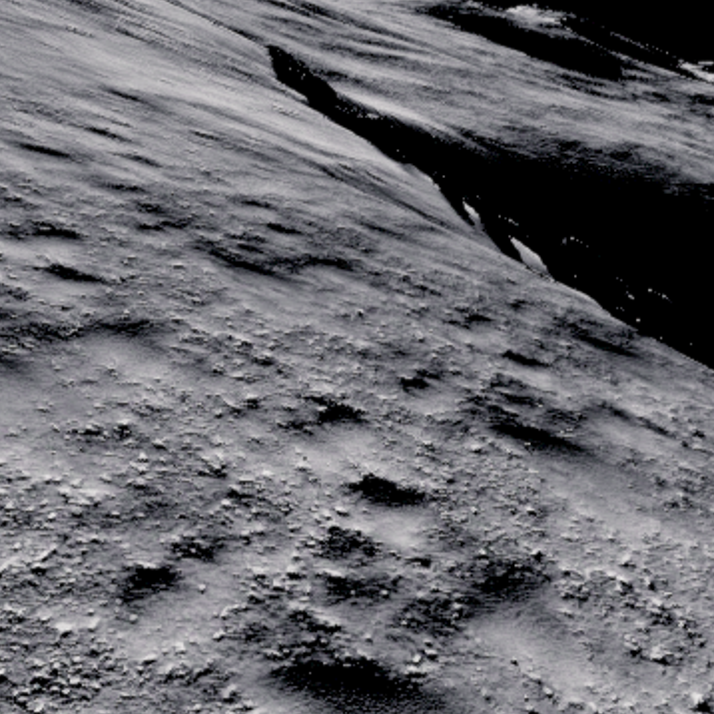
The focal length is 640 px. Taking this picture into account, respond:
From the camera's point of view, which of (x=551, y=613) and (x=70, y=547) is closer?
(x=70, y=547)

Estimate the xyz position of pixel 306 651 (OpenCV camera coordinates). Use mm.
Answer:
(-316, 1811, 3763)

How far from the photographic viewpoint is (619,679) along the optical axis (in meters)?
4.58

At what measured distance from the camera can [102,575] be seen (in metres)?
3.64

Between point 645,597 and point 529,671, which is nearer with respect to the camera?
point 529,671

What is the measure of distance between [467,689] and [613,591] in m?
1.96

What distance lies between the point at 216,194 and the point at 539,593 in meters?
7.99

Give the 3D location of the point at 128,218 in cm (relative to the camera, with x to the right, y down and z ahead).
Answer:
(-310, -186, 845)

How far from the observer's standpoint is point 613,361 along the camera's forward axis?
33.5ft

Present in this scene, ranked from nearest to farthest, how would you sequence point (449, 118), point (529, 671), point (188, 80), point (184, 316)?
point (529, 671) → point (184, 316) → point (188, 80) → point (449, 118)

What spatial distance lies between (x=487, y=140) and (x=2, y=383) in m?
82.3

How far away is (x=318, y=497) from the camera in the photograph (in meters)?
5.03

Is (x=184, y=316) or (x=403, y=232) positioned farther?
(x=403, y=232)

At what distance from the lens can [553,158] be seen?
85.6 m

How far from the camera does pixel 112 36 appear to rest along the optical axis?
19678 millimetres

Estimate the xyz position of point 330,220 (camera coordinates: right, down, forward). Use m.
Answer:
(-0.54, -2.32, 11.38)

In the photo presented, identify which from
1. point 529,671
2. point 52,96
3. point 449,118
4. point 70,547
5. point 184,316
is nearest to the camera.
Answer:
point 70,547

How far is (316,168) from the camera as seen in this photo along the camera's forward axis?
14.4m

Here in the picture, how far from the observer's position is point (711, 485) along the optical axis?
7.69 metres

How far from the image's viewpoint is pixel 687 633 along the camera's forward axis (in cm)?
530

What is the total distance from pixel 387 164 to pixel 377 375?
1219cm

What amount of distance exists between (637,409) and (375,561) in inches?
214

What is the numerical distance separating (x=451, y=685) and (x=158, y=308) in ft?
15.2
